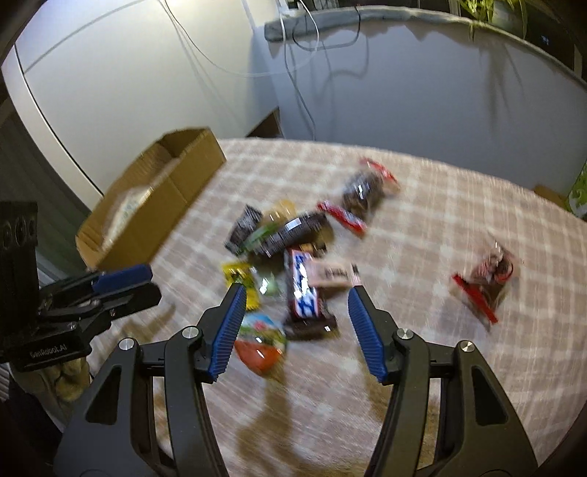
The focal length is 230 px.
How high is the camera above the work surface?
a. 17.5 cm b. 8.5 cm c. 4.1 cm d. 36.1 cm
a
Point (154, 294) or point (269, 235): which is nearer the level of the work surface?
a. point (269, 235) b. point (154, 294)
a
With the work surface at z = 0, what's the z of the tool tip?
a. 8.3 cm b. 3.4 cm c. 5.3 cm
c
